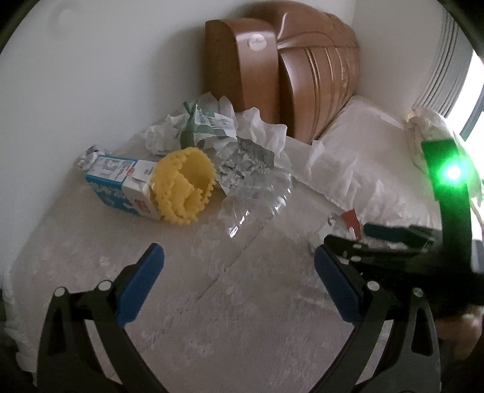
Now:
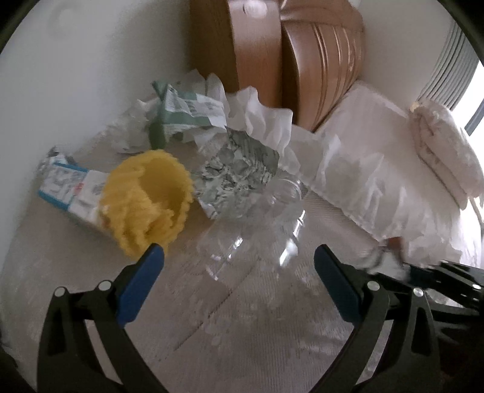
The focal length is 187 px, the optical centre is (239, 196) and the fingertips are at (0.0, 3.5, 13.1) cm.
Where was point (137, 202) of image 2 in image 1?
[179, 180]
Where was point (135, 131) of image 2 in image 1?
[169, 137]
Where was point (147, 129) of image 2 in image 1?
[178, 136]
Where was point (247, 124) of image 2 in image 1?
[252, 135]
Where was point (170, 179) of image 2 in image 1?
[201, 167]
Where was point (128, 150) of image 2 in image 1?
[161, 152]
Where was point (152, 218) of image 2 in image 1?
[188, 192]
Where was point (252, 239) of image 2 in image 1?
[256, 214]
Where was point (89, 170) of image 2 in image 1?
[138, 160]
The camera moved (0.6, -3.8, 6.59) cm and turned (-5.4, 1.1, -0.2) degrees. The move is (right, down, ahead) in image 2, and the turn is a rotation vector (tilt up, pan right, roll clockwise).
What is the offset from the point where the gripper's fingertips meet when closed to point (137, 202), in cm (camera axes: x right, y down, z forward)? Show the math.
Same point in image 1: (179, 180)
Lens distortion: significant, but it mostly cancels in the depth
With the camera's turn undone = (179, 180) rotated by (5.4, -1.1, 0.2) degrees = (174, 162)
Shift in y = 162 - 202 = -40 px
Pixels from centre = 162 - 196 = -34 px
Depth = (focal length * move down - pixels from centre * move ahead) / shift = (187 * (-3.8) - (-34) * 6.59) / (-40) = (-710.6 - (-224.06)) / (-40) = -486.54 / (-40) = 12.2 cm
Right of the camera ≈ -7.4 cm
Down from the camera ≈ 0.4 cm
Offset = (right, down, depth) - fingertips = (-7.4, 0.4, 12.2) - (0.0, 3.5, 13.1) = (-7.4, -3.1, -0.9) cm
Would the fingertips close on that exact spot? no
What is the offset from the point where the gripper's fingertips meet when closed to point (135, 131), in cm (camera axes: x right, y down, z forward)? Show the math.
Same point in image 1: (169, 137)
Lens distortion: too large to triangulate
Depth by eye ≈ 17.2 cm
Right of the camera ≈ -11.3 cm
Down from the camera ≈ -7.1 cm
Offset = (right, down, depth) - fingertips = (-11.3, -7.1, 17.2) - (0.0, 3.5, 13.1) = (-11.3, -10.6, 4.1) cm
Would the fingertips close on that exact spot? no
